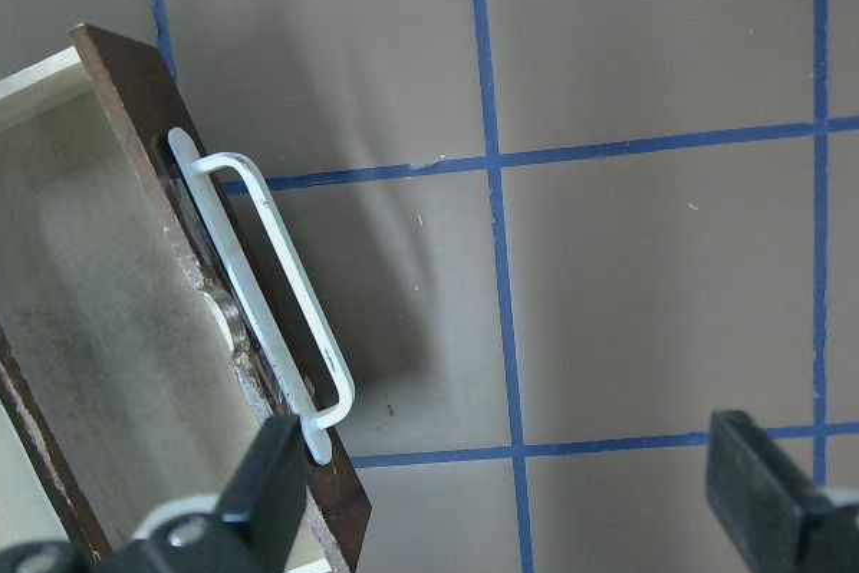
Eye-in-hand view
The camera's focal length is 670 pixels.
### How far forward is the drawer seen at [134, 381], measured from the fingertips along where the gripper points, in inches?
Roughly 9.6 inches.

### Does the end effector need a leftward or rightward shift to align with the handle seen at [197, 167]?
Easy: left.

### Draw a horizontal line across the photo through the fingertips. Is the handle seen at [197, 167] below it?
No.

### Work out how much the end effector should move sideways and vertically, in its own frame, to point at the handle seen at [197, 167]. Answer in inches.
Go 6.1 inches to the left and 1.9 inches up.

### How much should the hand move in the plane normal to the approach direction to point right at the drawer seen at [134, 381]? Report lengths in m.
Aligning the claw with the drawer seen at [134, 381] in the end effector's frame takes 0.220 metres to the left and 0.088 metres down.

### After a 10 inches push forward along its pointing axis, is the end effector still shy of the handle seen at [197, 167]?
No.

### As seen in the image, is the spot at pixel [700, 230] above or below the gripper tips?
In the image, the spot at pixel [700, 230] is above the gripper tips.

